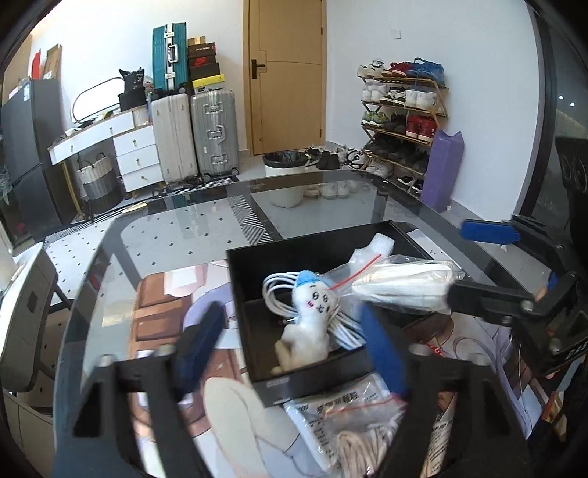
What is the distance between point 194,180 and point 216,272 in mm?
1672

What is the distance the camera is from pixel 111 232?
36.0 cm

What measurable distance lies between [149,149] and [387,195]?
1691 mm

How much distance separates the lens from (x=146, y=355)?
17.1 cm

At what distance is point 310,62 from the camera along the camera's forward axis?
6.064ft

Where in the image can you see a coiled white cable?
(279, 291)

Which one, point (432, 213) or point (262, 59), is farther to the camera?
point (262, 59)

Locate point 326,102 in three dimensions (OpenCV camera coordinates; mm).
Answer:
(389, -1642, 2208)

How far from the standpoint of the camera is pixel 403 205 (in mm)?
448

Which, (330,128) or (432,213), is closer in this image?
(432,213)

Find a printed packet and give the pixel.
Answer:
(330, 416)

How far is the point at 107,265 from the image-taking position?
0.911 ft

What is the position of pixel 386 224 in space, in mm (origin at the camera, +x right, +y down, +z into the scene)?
(101, -22, 228)

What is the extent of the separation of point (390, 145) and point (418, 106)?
18.71 inches

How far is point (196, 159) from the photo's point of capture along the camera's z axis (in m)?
1.627

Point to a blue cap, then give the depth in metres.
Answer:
(307, 278), 0.175 metres

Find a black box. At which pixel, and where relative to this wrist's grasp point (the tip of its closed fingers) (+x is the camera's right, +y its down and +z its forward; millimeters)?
(235,257), offset (-50, -23, 62)

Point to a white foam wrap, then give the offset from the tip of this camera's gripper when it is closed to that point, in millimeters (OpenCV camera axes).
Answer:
(374, 246), offset (83, -33, 87)

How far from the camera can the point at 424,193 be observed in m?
1.278

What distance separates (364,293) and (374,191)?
416 mm

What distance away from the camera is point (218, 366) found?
0.174 m

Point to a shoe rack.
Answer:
(401,118)
